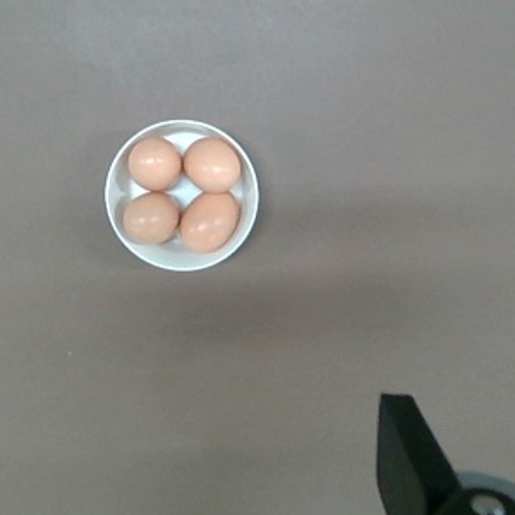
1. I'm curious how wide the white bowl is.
122 millimeters
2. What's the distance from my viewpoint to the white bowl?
537 millimeters
